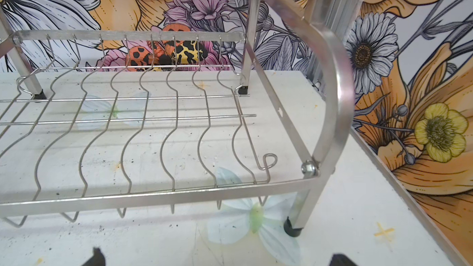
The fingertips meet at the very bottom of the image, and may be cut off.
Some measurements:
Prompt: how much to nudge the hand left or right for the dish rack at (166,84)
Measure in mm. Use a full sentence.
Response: To line the gripper up with the dish rack, it needs to move 96 mm to the left.

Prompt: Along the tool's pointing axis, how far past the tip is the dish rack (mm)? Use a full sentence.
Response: Looking down the gripper's axis, the fingertips are behind the dish rack by 342 mm.

